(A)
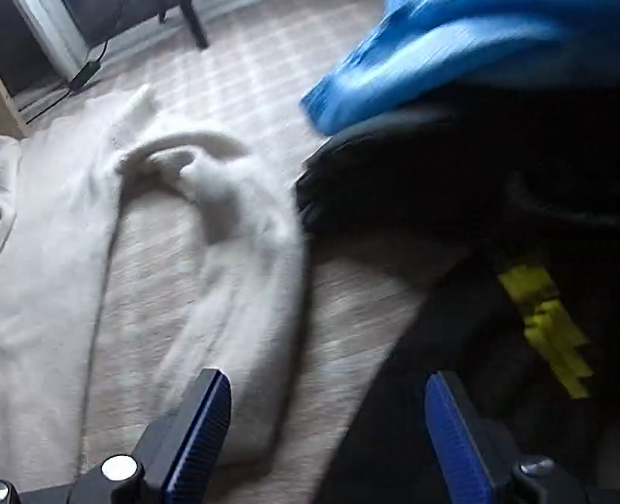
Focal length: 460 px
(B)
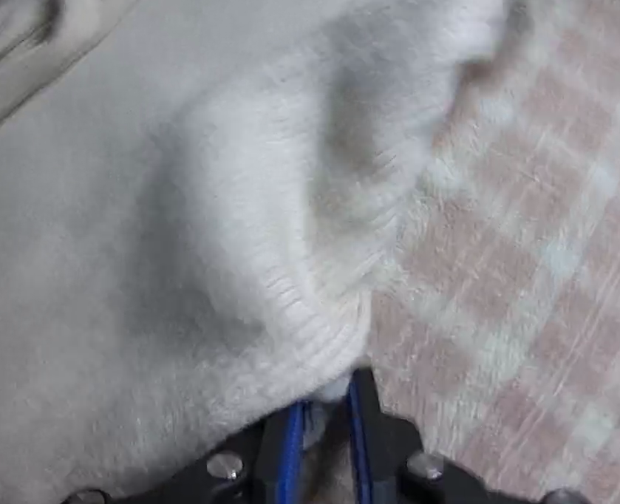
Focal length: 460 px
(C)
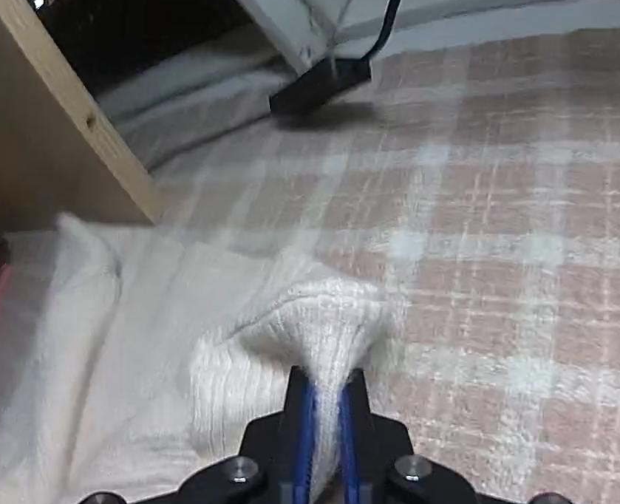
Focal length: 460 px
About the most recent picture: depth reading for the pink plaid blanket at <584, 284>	11cm
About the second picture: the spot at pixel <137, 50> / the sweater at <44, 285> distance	12cm
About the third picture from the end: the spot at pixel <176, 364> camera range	30cm
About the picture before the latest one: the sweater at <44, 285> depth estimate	16cm
